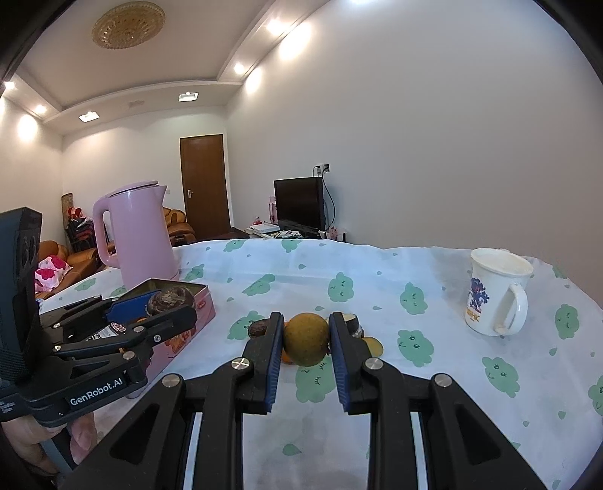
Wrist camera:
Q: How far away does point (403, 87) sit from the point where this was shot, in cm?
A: 103.0
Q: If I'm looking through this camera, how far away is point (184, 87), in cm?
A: 258.4
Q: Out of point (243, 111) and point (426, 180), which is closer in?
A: point (426, 180)
